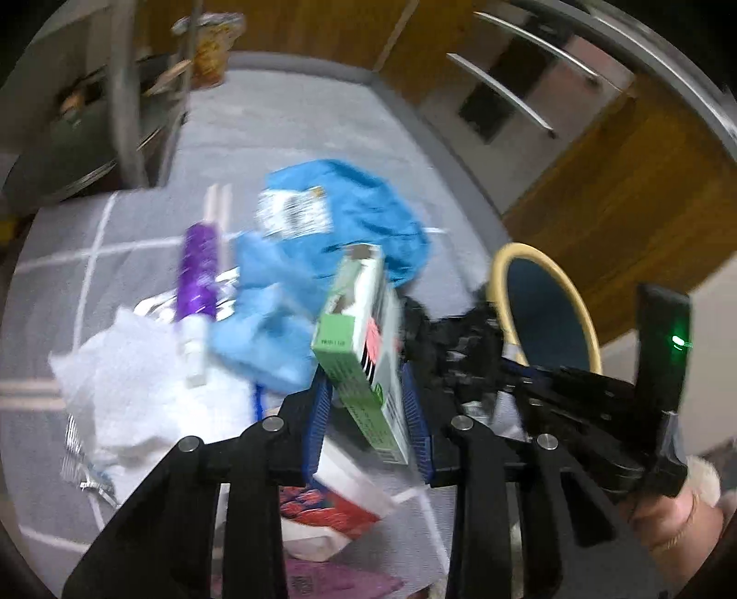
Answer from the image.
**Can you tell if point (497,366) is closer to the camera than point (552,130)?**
yes

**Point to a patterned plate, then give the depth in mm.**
This photo doesn't show any patterned plate.

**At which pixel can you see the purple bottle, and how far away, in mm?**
(201,272), 161 mm

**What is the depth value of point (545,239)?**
About 599 mm from the camera.

